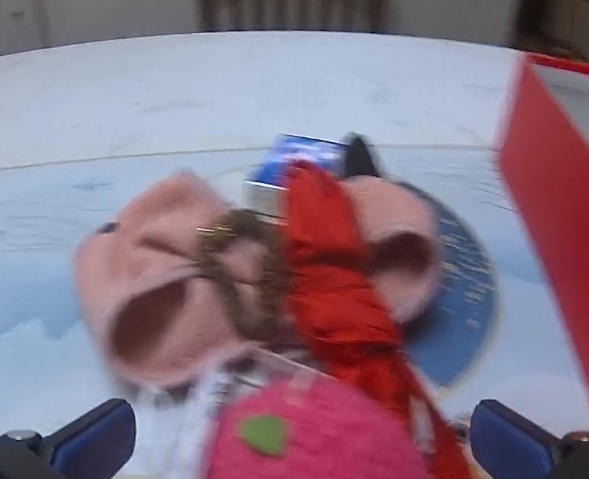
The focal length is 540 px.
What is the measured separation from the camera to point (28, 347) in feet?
0.946

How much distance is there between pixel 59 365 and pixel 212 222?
0.123 metres

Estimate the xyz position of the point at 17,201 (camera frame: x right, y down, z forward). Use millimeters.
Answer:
(-227, -34, 396)

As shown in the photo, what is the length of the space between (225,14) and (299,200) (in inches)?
43.17

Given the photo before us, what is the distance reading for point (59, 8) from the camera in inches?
46.42

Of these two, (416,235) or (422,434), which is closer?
(422,434)

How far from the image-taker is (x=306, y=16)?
1.234m

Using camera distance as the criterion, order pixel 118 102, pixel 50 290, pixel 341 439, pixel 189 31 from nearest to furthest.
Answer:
pixel 341 439
pixel 50 290
pixel 118 102
pixel 189 31

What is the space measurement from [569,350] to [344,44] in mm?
481

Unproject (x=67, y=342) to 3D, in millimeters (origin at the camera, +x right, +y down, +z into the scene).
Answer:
(-135, 59, 292)

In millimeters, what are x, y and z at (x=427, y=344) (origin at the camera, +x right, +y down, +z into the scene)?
(77, 60, 298)

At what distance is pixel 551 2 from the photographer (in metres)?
2.740

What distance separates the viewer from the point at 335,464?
0.532ft

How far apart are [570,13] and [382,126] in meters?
2.929

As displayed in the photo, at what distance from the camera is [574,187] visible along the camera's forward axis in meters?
0.292

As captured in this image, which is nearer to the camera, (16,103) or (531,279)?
(531,279)

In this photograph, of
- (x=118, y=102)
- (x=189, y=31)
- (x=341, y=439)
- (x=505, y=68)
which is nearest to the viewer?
(x=341, y=439)

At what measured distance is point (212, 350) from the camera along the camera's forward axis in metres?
0.274

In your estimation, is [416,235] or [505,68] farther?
[505,68]

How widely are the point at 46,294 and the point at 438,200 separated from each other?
292mm

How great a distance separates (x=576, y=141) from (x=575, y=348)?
0.126m

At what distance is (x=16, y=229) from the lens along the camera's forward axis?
0.369 meters

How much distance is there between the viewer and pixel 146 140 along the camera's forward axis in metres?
0.462
